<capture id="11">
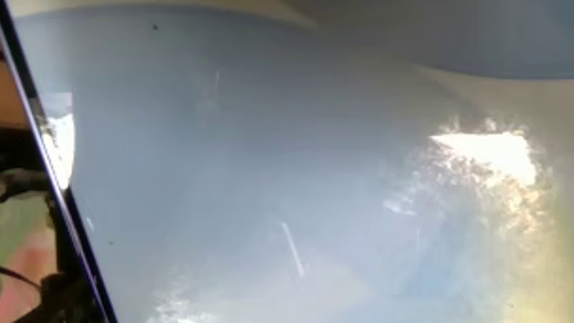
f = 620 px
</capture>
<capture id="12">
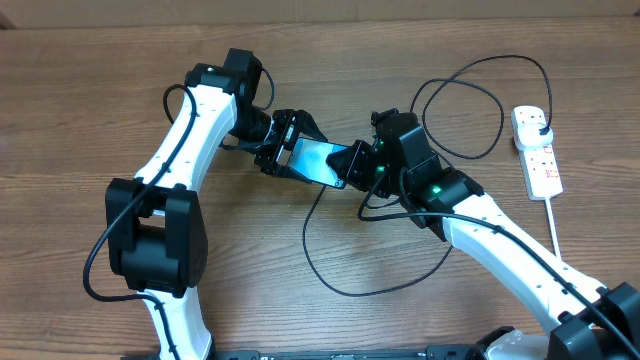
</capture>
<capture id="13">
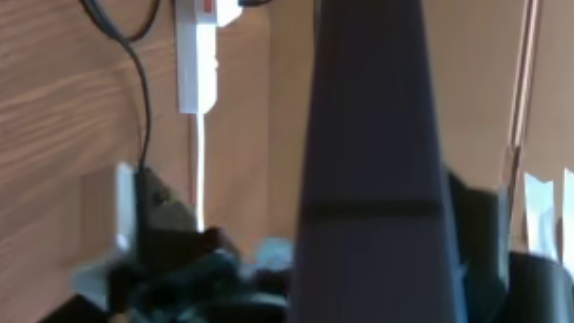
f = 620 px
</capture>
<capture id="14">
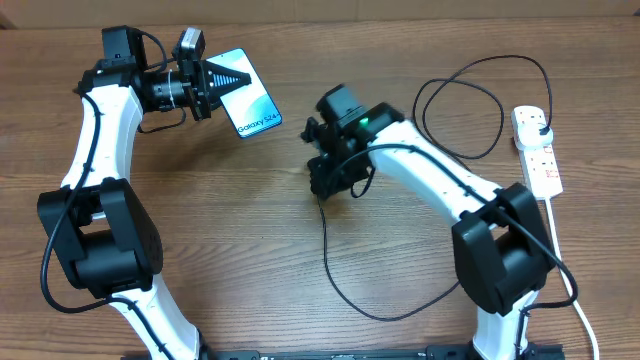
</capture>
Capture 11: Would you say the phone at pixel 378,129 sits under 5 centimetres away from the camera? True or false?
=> False
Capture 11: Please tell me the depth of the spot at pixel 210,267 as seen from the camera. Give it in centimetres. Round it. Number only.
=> 8
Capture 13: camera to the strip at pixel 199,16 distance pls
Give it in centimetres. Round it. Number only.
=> 64
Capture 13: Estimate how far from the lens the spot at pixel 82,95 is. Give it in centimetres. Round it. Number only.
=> 49
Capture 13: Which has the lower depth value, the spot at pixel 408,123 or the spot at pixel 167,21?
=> spot at pixel 408,123
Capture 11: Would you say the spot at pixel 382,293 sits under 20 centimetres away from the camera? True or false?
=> True
